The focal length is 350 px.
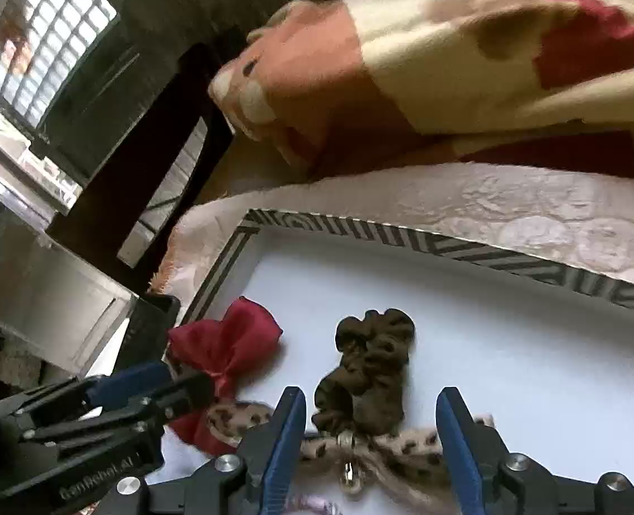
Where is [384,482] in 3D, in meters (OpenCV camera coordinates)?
(0.028, 0.100, 0.128)

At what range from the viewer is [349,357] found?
0.564ft

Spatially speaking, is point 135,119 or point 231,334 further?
point 135,119

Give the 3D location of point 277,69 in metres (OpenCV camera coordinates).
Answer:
(-0.032, -0.134, 0.217)

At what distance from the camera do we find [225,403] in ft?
0.500

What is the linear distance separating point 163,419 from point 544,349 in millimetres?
187

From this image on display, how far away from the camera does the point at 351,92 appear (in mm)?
193

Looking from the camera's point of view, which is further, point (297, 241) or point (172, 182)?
point (172, 182)

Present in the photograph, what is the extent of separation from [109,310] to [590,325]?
2232 millimetres

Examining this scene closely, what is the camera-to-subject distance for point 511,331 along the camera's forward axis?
0.153 metres

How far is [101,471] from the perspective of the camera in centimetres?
8.6

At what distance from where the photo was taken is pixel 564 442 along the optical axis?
11.2 centimetres

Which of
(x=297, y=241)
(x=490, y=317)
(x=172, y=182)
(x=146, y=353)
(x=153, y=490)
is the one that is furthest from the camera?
(x=172, y=182)

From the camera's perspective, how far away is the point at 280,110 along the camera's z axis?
0.224m

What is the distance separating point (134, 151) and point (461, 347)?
440 mm

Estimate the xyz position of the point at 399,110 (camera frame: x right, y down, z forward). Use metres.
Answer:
(0.048, -0.093, 0.198)

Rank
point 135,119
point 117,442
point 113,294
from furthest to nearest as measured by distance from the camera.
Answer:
point 113,294 → point 135,119 → point 117,442

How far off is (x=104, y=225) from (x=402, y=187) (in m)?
0.354

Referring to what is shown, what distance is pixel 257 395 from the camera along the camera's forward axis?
0.685ft

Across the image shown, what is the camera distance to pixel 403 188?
210 millimetres

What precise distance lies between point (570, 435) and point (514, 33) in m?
0.220

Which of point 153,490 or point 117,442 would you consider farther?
point 117,442

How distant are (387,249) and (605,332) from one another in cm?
13.4
